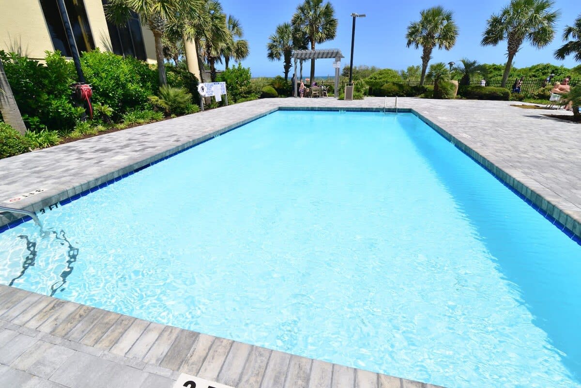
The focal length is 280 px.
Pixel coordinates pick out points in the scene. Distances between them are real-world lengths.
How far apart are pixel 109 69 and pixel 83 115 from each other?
2050 millimetres

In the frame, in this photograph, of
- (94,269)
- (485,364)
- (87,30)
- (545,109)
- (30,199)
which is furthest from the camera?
(545,109)

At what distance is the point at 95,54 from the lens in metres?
10.6

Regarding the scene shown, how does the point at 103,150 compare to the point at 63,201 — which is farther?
the point at 103,150

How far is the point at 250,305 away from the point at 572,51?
27.9 meters

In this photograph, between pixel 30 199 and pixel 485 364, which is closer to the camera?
pixel 485 364

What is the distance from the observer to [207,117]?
13.7m

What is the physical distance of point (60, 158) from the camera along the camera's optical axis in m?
6.89

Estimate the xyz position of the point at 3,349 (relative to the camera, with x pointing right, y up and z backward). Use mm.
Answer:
(-2163, -1174, -2131)

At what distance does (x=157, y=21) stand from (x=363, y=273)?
14.0 metres

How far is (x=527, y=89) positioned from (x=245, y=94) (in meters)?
22.5

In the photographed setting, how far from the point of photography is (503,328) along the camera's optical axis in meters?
2.85

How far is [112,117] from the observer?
1149 cm

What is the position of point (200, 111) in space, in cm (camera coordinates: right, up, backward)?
(-510, 470, -1606)

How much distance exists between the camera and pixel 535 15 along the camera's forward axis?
65.4 ft

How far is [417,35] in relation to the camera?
23797 millimetres

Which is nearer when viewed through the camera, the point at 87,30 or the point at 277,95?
the point at 87,30

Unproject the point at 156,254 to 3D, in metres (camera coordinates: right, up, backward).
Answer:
(-1.94, -0.87, -4.09)

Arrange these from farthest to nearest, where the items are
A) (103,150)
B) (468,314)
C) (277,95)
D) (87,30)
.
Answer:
(277,95), (87,30), (103,150), (468,314)

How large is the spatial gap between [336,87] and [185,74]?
12426mm

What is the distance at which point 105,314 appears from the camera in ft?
8.22

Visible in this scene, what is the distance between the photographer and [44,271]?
3.65 m

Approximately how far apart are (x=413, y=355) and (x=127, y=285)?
3.27 metres
